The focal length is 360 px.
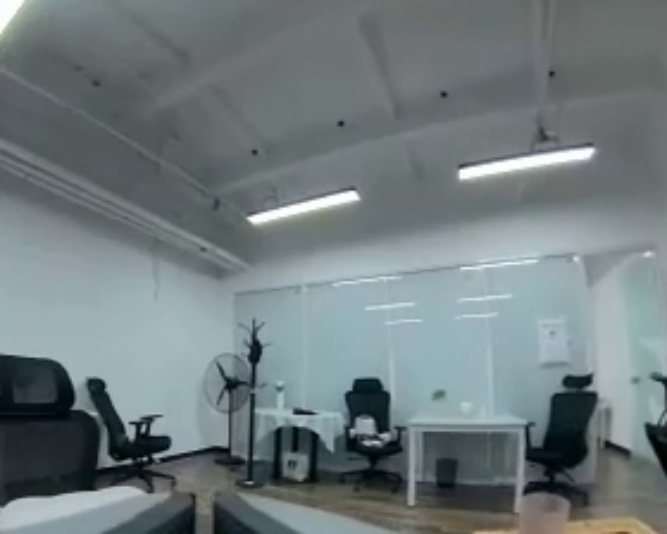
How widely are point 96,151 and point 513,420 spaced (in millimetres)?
4692

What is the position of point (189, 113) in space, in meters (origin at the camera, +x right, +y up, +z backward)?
(-1.369, 1.625, -3.391)

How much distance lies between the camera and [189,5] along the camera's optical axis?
231.8 centimetres

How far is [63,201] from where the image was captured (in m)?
2.818

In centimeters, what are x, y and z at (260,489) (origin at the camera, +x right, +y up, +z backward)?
(-57.2, -210.4, -298.4)

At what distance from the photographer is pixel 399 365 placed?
4.122 metres

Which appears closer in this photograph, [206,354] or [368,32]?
[368,32]

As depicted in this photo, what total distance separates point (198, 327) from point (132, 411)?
4.995 ft

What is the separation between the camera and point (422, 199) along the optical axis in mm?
4601

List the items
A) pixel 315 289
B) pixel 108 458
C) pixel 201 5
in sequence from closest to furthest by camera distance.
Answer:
pixel 201 5 → pixel 108 458 → pixel 315 289

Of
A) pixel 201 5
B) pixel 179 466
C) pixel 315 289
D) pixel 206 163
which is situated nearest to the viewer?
pixel 201 5

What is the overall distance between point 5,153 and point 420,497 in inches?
182.92

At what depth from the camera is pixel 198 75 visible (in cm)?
277.3

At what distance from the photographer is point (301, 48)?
292.5 cm

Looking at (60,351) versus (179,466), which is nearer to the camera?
(60,351)

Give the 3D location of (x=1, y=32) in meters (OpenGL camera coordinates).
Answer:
(-1.518, 1.305, -1.164)

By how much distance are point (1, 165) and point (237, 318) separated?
358.9cm

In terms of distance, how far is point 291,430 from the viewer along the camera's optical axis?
3926mm

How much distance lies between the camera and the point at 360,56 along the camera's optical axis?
3084 mm

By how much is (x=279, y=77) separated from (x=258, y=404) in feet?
12.225

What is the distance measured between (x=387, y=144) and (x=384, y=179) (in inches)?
36.03

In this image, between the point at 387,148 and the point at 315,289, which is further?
the point at 315,289

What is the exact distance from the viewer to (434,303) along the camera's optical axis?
13.858ft
